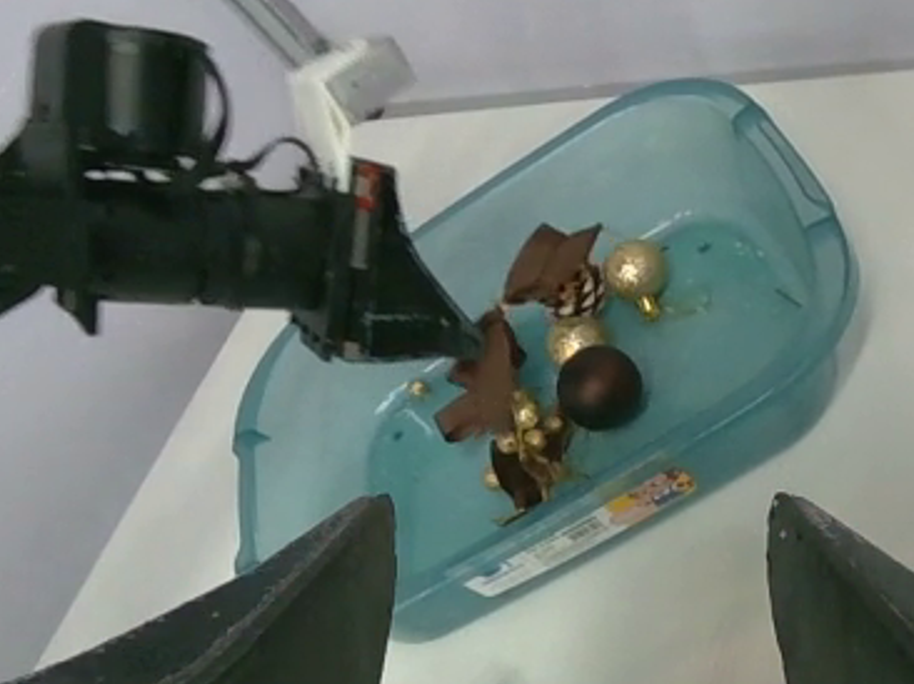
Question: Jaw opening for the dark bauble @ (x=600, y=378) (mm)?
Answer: 47

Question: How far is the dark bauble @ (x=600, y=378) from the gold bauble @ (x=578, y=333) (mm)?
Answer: 47

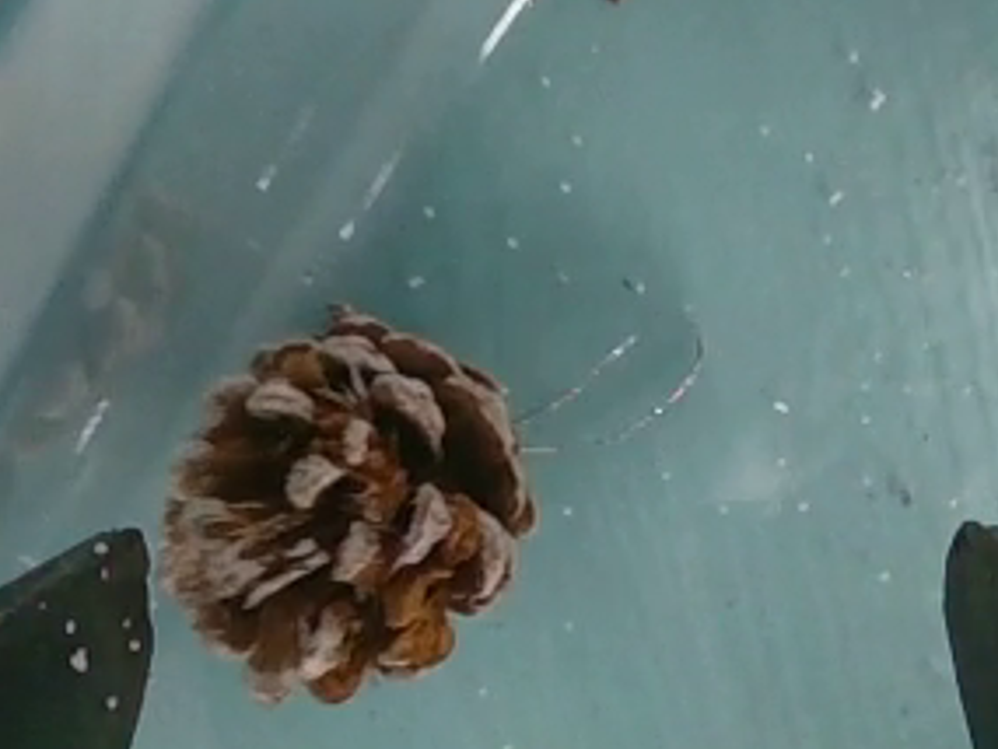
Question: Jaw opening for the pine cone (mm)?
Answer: 45

